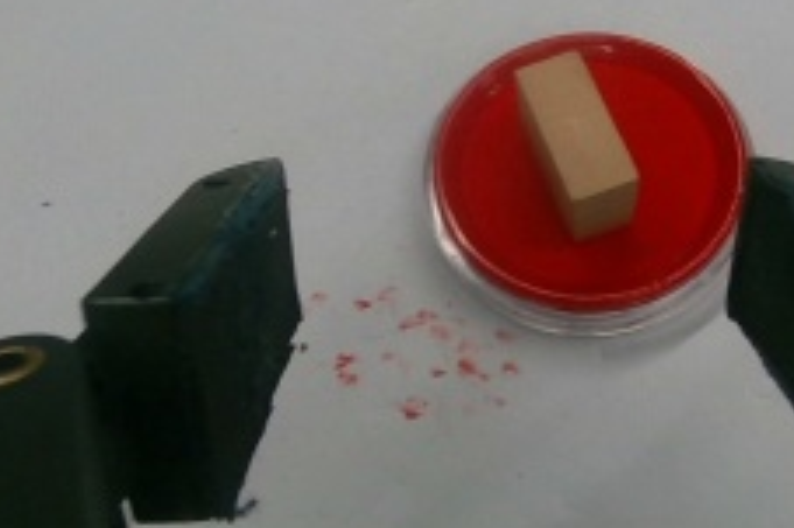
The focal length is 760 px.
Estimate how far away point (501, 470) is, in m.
0.173
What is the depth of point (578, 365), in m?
0.181
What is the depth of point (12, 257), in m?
0.210
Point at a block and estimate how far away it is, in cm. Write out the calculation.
Position in the image: (575, 148)
Edge pixels: (546, 61), (614, 229)
Span in pixels = sqrt((614 - 546)^2 + (229 - 61)^2) = 181 px
Actual span ≈ 4.0 cm
Distance = focal length * actual span / span in pixels = 760 * 4.0 / 181 = 16.8 cm
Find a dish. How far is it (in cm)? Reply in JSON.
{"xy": [680, 138], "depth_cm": 18.6}
